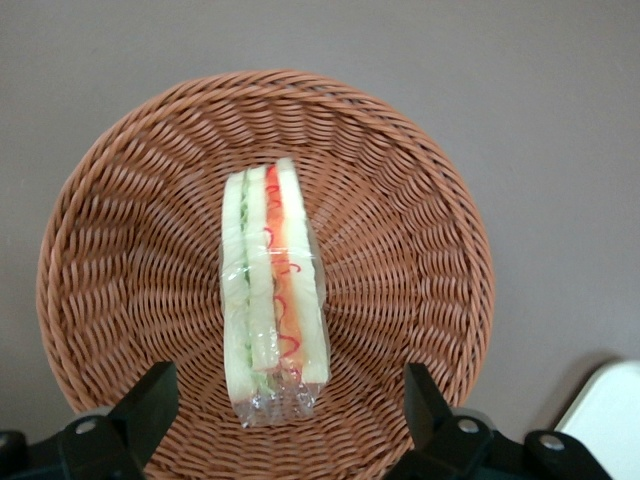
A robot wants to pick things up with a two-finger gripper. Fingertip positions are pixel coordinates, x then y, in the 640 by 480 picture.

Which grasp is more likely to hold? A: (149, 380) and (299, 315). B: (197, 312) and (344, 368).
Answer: B

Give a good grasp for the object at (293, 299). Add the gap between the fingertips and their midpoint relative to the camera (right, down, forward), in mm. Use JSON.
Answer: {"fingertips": [[196, 342], [353, 290]], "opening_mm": 87, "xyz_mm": [-25, 37, 203]}

